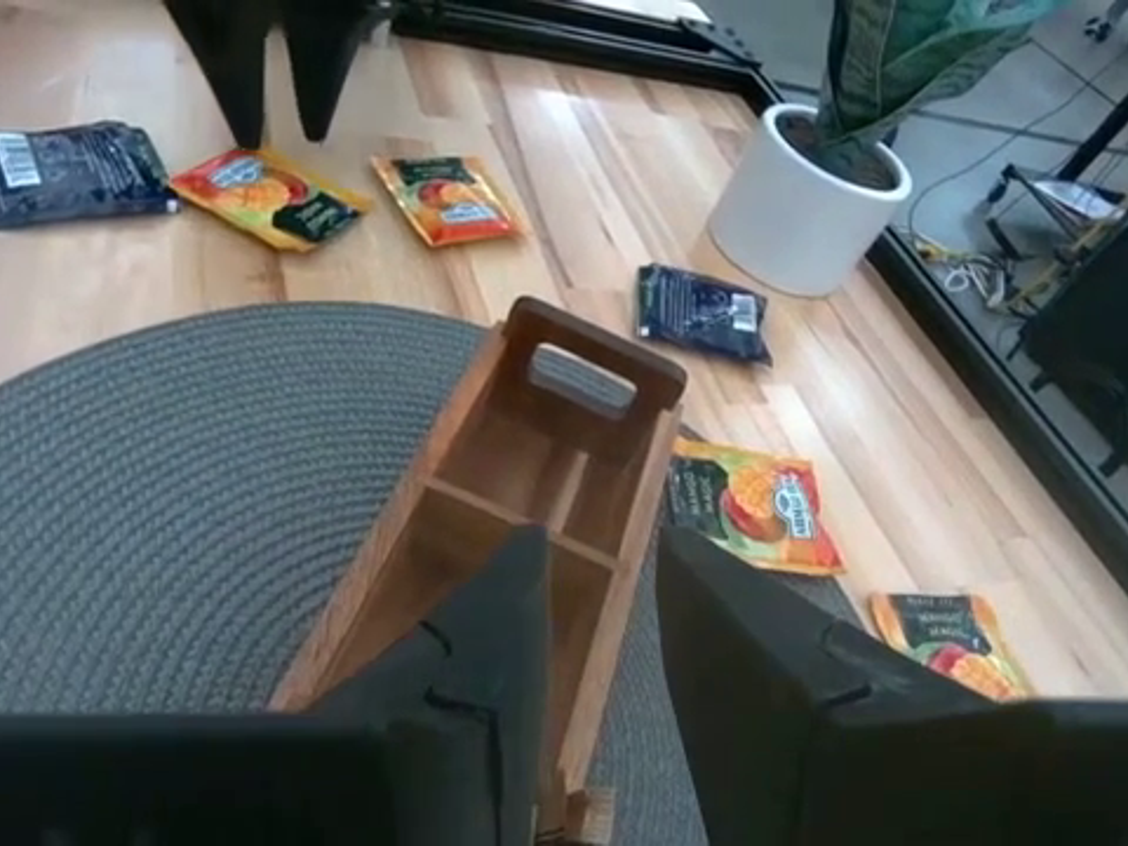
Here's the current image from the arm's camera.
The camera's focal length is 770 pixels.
If the dark sachet seen at (699, 313) were moved slightly leftward in the frame, would it get farther from the orange-yellow tea sachet seen at (459, 212) in the image? Answer: no
If the image were wrongly displayed as its mirror image, which way would one look from the orange-yellow tea sachet seen at (459, 212) to find the dark sachet seen at (699, 313), left or right? Answer: left
